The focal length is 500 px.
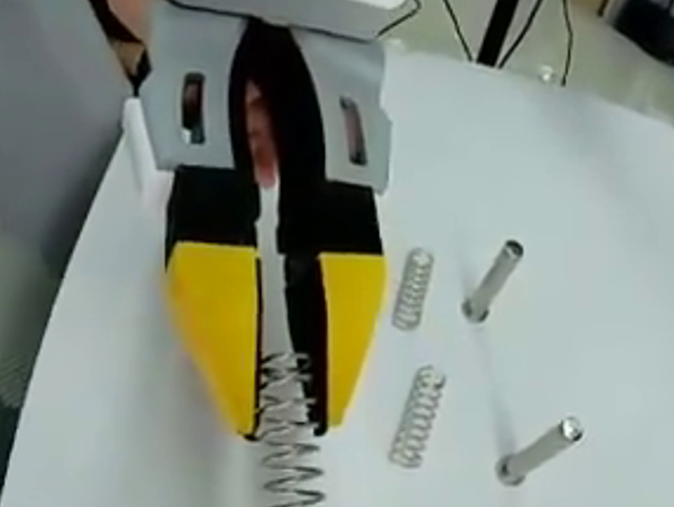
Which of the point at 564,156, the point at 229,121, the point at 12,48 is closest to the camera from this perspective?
the point at 229,121

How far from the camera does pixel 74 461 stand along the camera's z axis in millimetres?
189

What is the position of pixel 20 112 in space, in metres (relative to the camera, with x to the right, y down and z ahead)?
(-0.198, -0.097, 0.264)

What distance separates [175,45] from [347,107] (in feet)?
0.182

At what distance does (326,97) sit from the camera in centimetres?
14.8

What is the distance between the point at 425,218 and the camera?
1.125 feet

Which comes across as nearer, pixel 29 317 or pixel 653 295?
pixel 29 317

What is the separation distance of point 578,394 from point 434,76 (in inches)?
14.14

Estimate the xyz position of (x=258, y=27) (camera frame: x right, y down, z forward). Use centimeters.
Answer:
(-2.3, -7.3, 14.6)

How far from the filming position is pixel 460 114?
45.5cm

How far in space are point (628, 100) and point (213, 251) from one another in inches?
135.88

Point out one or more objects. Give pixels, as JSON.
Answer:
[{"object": "spring", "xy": [295, 451]}]

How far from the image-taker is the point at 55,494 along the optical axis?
0.580 ft

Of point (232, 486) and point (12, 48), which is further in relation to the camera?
point (12, 48)

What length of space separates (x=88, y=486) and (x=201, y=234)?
0.143 meters

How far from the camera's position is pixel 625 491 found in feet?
0.746

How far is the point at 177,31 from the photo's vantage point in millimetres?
128

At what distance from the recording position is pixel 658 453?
24.7 centimetres
